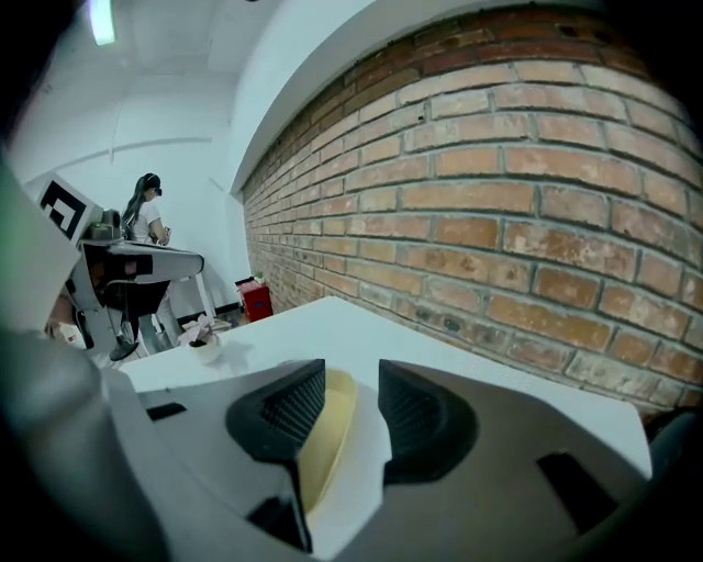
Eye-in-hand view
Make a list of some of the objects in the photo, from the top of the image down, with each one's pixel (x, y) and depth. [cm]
1. red box: [256, 302]; 118.9 cm
2. white flower pot: [208, 353]; 21.1 cm

